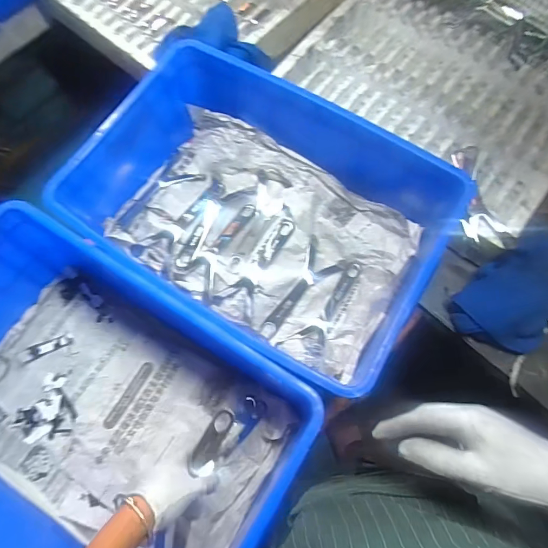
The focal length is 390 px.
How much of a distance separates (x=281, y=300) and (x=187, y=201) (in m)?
0.24

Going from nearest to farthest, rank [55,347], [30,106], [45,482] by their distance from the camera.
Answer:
[45,482] < [55,347] < [30,106]

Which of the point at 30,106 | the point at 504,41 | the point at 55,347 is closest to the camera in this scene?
the point at 504,41

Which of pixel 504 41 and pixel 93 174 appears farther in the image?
pixel 93 174

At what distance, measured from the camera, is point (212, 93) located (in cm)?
68.4

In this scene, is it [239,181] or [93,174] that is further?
[239,181]

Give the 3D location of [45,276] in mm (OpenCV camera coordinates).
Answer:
(-392, 4, 670)

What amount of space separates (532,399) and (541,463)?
1.416ft

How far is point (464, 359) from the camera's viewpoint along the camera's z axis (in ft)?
2.24

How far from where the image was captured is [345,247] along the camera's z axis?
0.66 meters

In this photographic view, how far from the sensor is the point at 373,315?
57.0 centimetres

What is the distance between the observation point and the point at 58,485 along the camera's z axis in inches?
23.10

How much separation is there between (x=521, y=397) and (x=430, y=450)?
445 mm

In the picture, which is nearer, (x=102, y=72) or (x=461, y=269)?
(x=461, y=269)

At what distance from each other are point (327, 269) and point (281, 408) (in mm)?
235

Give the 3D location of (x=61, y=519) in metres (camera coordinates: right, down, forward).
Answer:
(-0.307, 0.355, 0.563)

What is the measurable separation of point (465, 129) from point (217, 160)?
45.4 cm

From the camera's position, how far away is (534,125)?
30.13 inches

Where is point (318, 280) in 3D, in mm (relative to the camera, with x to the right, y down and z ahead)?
(75, 11, 651)

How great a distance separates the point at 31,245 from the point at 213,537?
503mm

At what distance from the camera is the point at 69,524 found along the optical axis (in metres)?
0.56

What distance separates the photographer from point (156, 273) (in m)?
0.66

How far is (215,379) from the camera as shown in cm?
64.2
